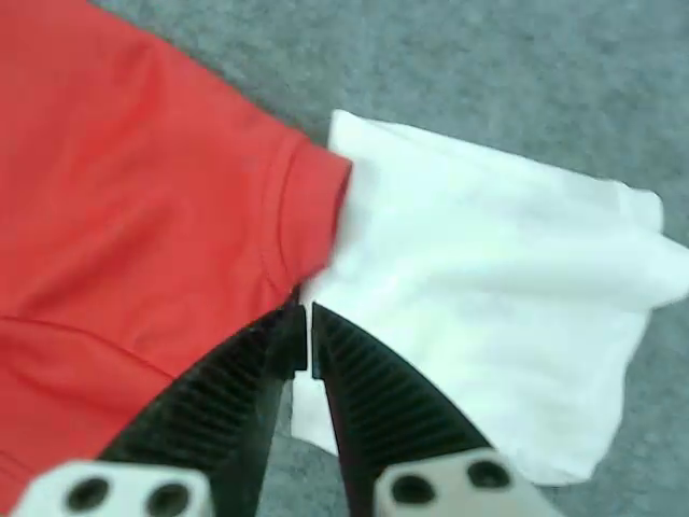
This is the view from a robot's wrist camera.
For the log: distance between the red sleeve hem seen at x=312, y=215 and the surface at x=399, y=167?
Roughly 4.6 centimeters.
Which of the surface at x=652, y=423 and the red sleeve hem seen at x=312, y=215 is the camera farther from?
Looks like the surface at x=652, y=423.
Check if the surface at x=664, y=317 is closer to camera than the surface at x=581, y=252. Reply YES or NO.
NO
